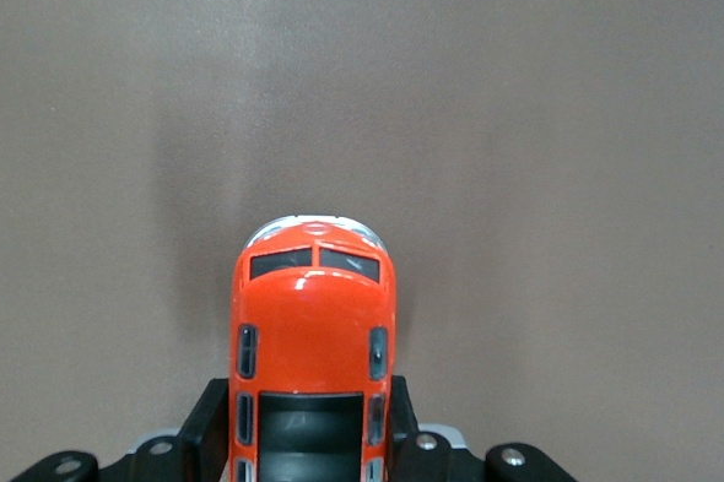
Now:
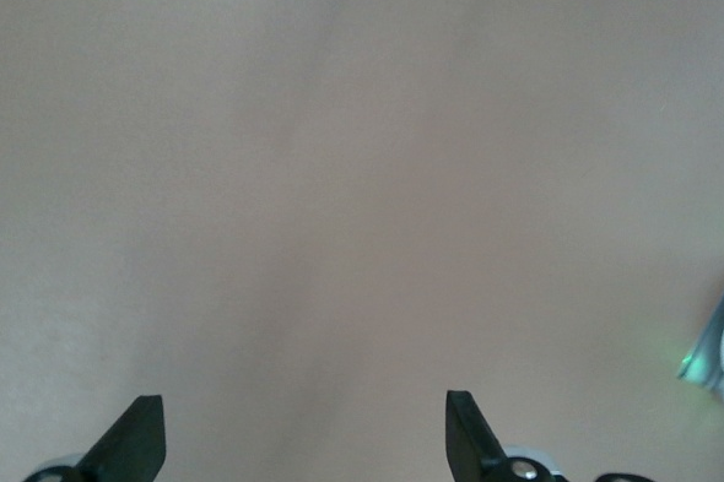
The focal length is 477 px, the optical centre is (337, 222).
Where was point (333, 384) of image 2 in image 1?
out of view
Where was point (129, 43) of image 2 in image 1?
[83, 385]
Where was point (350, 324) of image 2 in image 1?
out of view
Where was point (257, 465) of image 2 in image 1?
out of view
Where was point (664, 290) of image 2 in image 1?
out of view
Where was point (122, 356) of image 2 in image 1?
out of view
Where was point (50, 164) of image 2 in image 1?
out of view
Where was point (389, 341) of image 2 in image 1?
out of view
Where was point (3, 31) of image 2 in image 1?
out of view
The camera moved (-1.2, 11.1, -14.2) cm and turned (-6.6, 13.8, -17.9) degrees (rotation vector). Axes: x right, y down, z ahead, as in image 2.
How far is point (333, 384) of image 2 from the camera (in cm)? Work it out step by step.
Match in image 1: out of view, so can't triangulate
Depth by eye ≈ 36.9 cm
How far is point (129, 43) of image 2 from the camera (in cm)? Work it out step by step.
Match in image 1: (83, 385)
Lens distortion: small
With the camera's turn undone = (83, 385) rotated by (6.6, -13.8, 17.9) degrees = (-118, 233)
Disparity in x = -118 - 129 = -247 px
Pixels from centre = -118 - 337 = -455 px
Depth = (focal length * move right - pixels from centre * move ahead) / disparity = (477 * (-1.2) - (-455) * (-14.2)) / (-247) = (-572.4 - 6461) / (-247) = -7033.4 / (-247) = 28.5 cm
